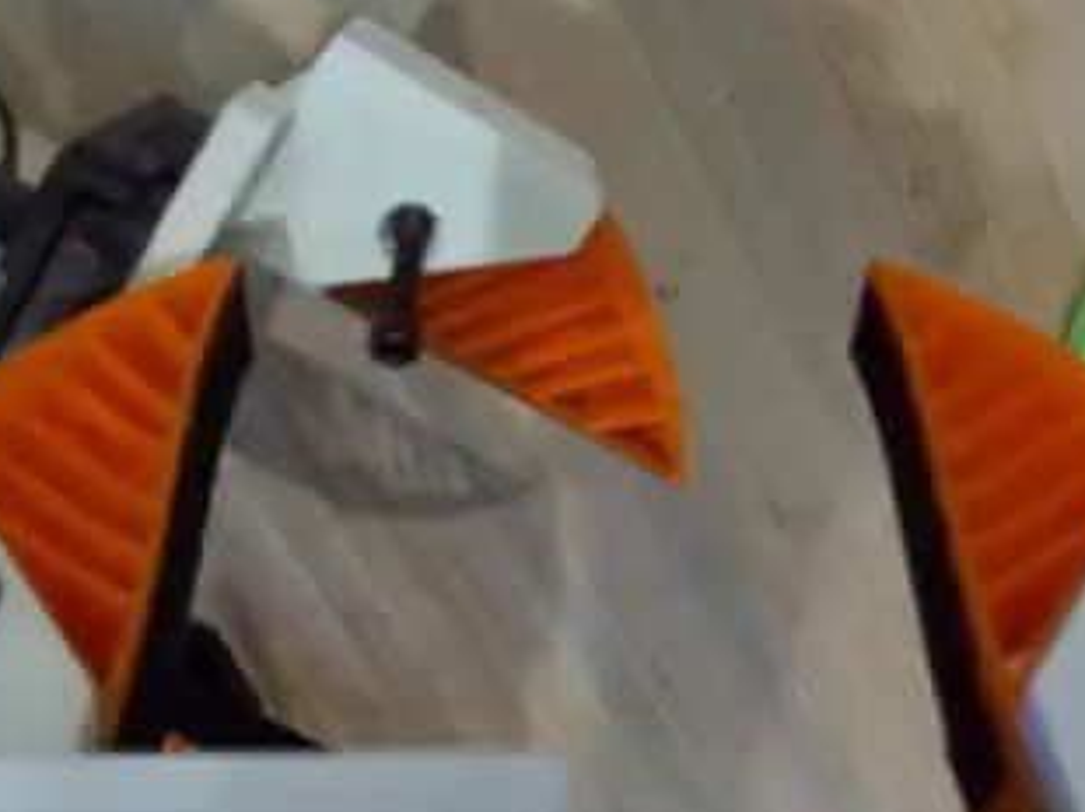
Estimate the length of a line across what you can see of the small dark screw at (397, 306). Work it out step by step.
True size: about 2.8 cm
Endpoints: (389, 366), (412, 203)
Size in the image = sqrt((412 - 389)^2 + (366 - 203)^2) = 165 px
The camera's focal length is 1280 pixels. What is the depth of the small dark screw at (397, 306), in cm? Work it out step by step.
Depth = focal length * true size / size in the image = 1280 * 2.8 / 165 = 21.7 cm
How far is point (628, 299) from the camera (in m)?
0.225
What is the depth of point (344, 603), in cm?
44.7
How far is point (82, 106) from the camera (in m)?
0.394
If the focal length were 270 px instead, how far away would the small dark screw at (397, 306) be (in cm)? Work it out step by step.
Depth = focal length * true size / size in the image = 270 * 2.8 / 165 = 4.6 cm
